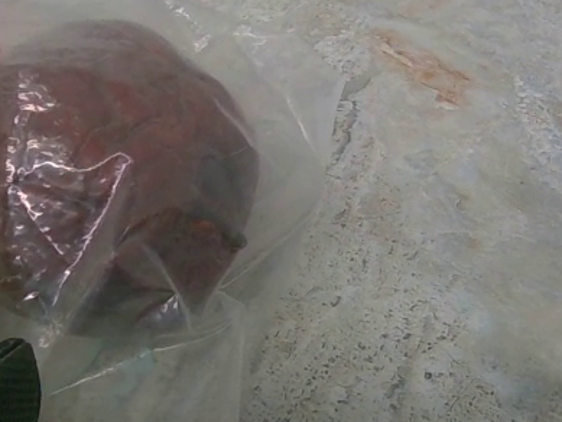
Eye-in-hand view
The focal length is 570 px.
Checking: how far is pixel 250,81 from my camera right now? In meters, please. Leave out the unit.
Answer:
0.219
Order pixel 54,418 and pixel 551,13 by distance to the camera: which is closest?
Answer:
pixel 54,418
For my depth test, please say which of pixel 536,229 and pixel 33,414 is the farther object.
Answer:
pixel 536,229
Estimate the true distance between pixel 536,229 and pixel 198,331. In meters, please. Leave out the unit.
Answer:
0.099
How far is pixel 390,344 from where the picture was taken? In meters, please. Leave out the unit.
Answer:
0.144
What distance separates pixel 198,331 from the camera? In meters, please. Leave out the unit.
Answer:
0.153
